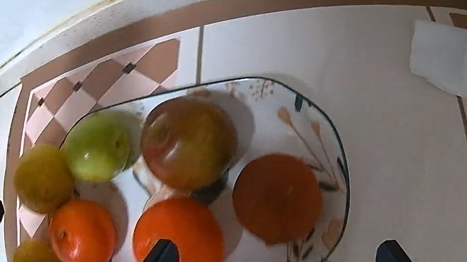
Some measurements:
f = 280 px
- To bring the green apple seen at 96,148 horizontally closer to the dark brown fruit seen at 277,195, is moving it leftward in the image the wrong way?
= yes
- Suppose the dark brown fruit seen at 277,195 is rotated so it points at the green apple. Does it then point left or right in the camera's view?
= left
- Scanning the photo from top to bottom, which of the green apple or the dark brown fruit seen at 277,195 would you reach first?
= the green apple
